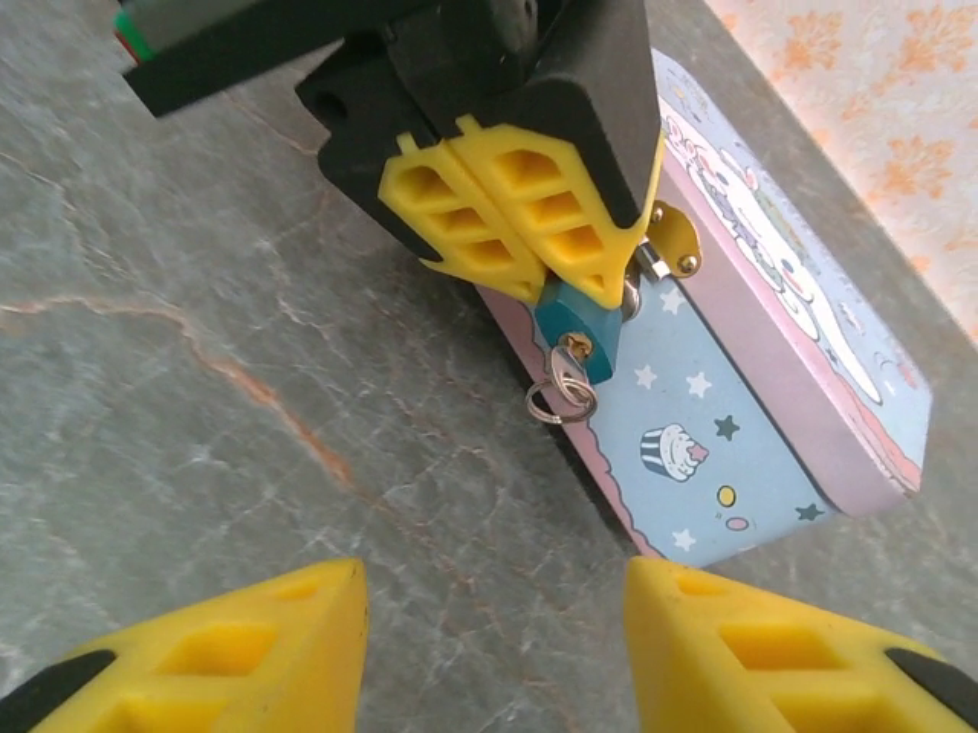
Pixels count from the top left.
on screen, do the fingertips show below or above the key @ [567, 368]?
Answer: Below
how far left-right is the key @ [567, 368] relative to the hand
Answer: Right by 1.6 cm
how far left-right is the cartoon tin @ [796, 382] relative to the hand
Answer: Right by 7.4 cm
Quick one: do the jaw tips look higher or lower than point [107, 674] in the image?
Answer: Higher
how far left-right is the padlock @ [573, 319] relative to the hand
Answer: Right by 1.7 cm
